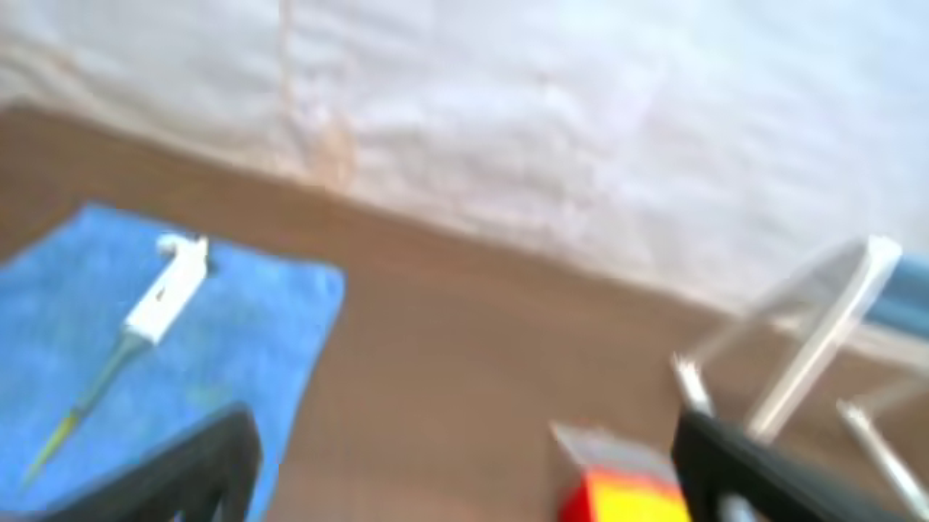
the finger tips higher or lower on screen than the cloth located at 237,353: lower
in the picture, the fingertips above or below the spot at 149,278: below
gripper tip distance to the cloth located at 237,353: 40 cm
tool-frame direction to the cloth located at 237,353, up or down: down
